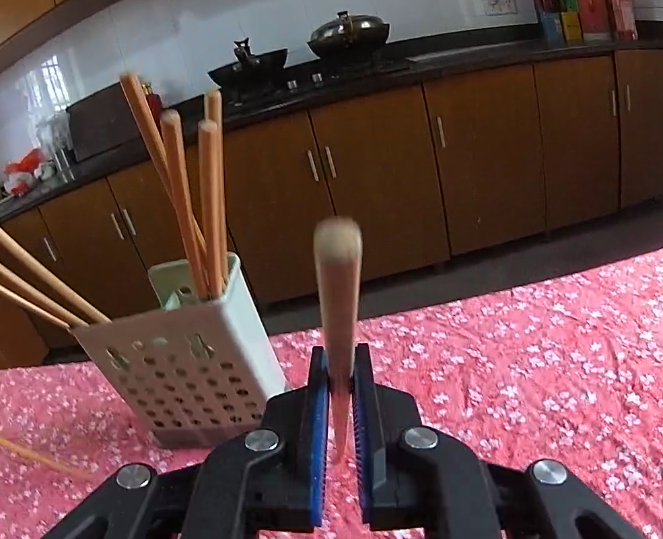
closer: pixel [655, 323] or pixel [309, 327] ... pixel [655, 323]
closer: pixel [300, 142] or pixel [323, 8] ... pixel [300, 142]
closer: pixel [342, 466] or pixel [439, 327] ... pixel [342, 466]
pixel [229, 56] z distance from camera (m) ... 1.66
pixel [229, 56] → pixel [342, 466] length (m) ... 1.82
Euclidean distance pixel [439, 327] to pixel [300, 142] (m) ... 1.06
